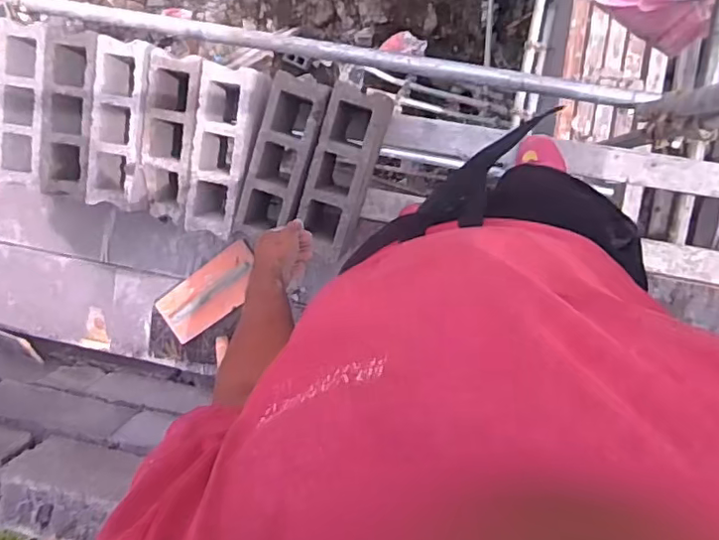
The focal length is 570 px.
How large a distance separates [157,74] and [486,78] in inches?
34.02

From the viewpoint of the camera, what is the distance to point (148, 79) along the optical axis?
4.433 ft

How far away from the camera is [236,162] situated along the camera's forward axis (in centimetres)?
136.7

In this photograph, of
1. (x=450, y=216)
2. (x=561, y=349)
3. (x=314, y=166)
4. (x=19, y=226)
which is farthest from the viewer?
(x=19, y=226)

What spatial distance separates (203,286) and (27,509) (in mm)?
715

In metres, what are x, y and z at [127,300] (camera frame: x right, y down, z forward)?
(-0.713, 0.093, 1.690)

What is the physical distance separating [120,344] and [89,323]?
120 millimetres

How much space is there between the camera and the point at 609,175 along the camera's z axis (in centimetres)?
147.2

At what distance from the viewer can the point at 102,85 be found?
4.497ft

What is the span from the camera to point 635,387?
263 mm

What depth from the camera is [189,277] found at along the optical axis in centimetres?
163.9

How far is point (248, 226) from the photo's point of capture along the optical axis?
55.30 inches

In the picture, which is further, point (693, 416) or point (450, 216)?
point (450, 216)

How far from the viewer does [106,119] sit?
138.8cm

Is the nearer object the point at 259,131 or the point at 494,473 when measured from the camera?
the point at 494,473

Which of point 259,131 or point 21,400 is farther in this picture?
point 21,400

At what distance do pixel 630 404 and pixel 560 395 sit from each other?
0.091ft

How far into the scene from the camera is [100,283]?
1.684 m

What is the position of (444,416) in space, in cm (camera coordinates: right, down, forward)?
(3.9, 6.8, 26.8)

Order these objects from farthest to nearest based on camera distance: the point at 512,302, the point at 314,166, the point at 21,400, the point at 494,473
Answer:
1. the point at 21,400
2. the point at 314,166
3. the point at 512,302
4. the point at 494,473

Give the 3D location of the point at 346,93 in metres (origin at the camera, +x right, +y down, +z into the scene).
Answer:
(-0.031, -0.407, 1.306)

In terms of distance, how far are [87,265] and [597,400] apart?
170.9 centimetres

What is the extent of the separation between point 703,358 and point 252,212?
122.1 cm
